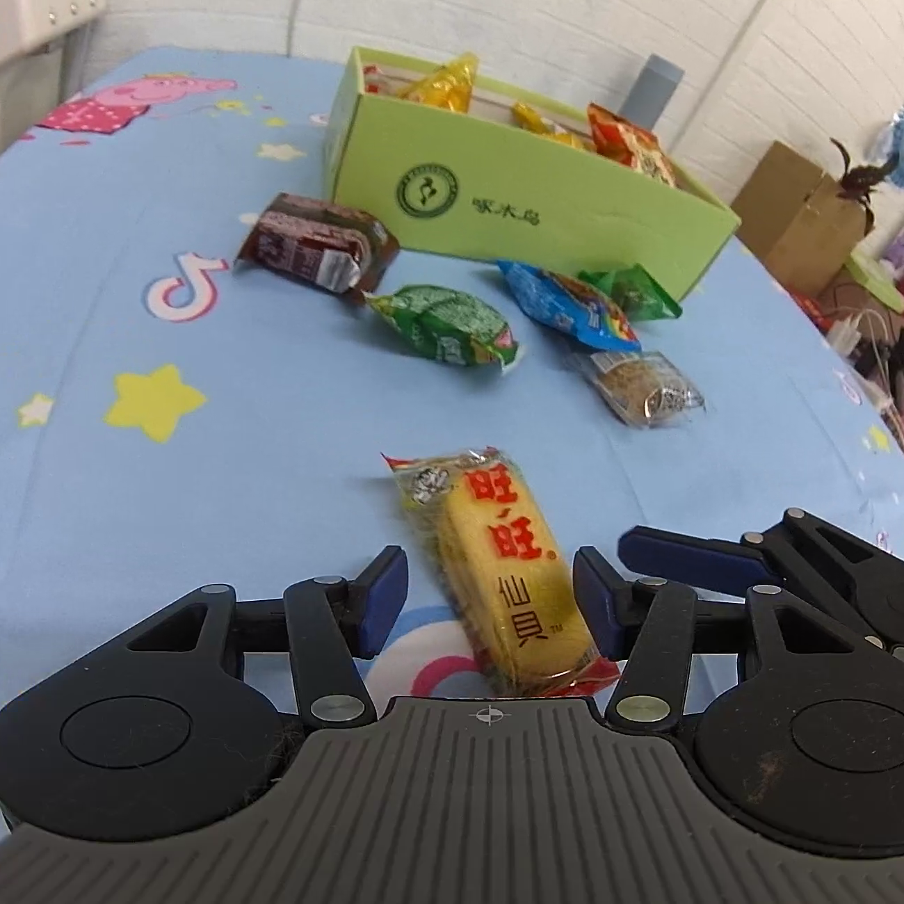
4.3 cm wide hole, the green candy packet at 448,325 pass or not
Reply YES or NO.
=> YES.
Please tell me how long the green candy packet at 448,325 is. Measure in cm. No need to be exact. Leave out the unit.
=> 6
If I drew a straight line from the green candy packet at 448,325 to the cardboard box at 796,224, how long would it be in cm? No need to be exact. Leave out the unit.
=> 91
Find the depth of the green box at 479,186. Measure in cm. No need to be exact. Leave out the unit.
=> 27
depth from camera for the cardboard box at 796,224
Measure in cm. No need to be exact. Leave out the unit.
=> 81
